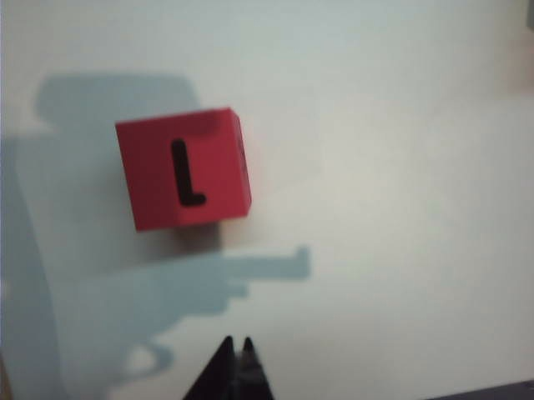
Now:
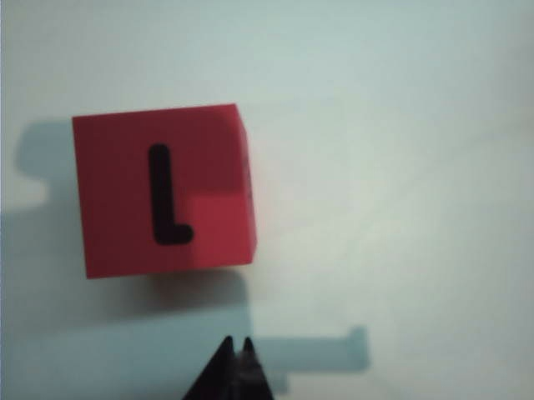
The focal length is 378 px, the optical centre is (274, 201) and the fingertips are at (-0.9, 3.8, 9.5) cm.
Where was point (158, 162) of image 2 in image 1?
[178, 152]
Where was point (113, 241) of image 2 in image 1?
[154, 207]
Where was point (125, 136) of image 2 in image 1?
[154, 136]
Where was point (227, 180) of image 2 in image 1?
[226, 160]
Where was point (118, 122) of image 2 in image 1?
[148, 127]
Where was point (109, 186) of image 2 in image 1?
[146, 170]
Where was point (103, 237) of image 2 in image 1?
[147, 205]
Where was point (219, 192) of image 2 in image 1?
[222, 171]
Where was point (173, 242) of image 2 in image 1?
[192, 205]
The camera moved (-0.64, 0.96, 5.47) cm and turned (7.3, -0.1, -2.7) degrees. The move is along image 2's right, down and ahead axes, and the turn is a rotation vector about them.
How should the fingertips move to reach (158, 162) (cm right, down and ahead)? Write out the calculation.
Match in image 1: (178, 152)
Lens distortion: small
Without the rotation = (178, 152) rotated by (-7.3, 0.1, 2.7) degrees = (181, 196)
Shift in y = 196 - 162 = 34 px
Pixels from centre = 196 - 201 = -5 px
Depth = (focal length × move down - pixels from centre × move ahead) / shift = (378 × 0.96 - (-5) × 5.47) / 34 = (362.88 - (-27.35)) / 34 = 390.23 / 34 = 11.5 cm
Right of the camera = (x - centre x) × depth / focal length = (158 - 274) × 11.5 / 378 = -3.5 cm
Down from the camera = (y - centre y) × depth / focal length = (162 - 201) × 11.5 / 378 = -1.2 cm
From the fingertips = (right, down, depth) - fingertips = (-3.5, -1.2, 11.5) - (-0.9, 3.8, 9.5) = (-2.6, -5.0, 2.0) cm
Is that point where the fingertips would close? no
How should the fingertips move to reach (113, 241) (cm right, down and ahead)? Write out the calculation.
Match in image 1: (154, 207)
Lens distortion: small
Without the rotation = (154, 207) rotated by (-7.3, 0.1, 2.7) degrees = (152, 250)
Shift in x = 152 - 113 = 39 px
Pixels from centre = 152 - 274 = -122 px
Depth = (focal length × move right - pixels from centre × move ahead) / shift = (378 × (-0.64) - (-122) × 5.47) / 39 = (-241.92 - (-667.34)) / 39 = 425.42 / 39 = 10.9 cm
Right of the camera = (x - centre x) × depth / focal length = (113 - 274) × 10.9 / 378 = -4.6 cm
Down from the camera = (y - centre y) × depth / focal length = (241 - 201) × 10.9 / 378 = 1.2 cm
From the fingertips = (right, down, depth) - fingertips = (-4.6, 1.2, 10.9) - (-0.9, 3.8, 9.5) = (-3.7, -2.6, 1.4) cm
Is that point where the fingertips would close? no
